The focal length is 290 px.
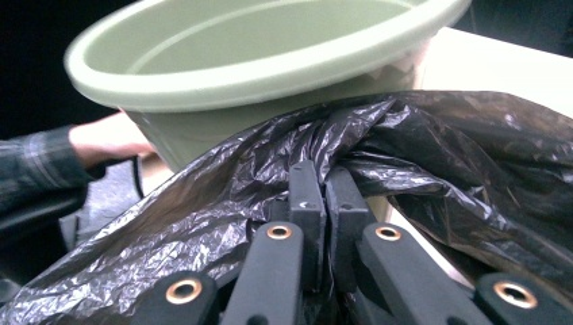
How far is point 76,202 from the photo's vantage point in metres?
0.37

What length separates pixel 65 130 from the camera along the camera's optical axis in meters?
0.35

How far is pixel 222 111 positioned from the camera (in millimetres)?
107

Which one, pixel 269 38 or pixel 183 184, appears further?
pixel 269 38

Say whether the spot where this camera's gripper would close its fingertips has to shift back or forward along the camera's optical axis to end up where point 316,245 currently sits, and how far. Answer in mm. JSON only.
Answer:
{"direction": "back", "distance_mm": 33}

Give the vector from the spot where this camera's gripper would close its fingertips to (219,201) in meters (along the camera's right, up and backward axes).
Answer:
(-0.034, -0.008, -0.001)

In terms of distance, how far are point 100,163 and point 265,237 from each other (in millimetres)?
369

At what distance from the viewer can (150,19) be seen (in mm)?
218

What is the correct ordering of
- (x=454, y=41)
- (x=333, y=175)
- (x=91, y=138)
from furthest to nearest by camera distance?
(x=454, y=41)
(x=91, y=138)
(x=333, y=175)

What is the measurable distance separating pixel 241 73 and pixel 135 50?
0.531 ft

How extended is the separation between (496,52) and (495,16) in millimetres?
1180

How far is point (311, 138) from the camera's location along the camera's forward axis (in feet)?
0.36

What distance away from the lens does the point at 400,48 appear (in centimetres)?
11.5

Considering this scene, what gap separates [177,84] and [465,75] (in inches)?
17.37

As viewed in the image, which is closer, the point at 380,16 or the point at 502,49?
the point at 380,16

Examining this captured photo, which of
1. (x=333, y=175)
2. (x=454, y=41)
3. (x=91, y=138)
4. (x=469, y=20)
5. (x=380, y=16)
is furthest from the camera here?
(x=469, y=20)

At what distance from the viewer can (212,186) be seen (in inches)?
4.37

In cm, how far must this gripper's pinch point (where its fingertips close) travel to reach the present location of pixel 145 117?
8.0

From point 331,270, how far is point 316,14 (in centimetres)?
24.5

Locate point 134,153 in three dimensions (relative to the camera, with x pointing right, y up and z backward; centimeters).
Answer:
(-19.0, 1.1, -36.7)

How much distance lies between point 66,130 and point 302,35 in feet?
0.97

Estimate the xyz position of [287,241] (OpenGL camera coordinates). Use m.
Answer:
(0.000, -0.018, -0.066)

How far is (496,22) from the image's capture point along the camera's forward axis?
1.33 m

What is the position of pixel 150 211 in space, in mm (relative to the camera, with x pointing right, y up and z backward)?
(-48, -18, -105)

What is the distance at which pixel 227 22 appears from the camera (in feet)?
0.85

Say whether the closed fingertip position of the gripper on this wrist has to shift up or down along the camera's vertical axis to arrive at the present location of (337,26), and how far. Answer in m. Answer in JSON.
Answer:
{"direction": "up", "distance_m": 0.127}

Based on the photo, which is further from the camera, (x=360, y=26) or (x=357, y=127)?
(x=360, y=26)
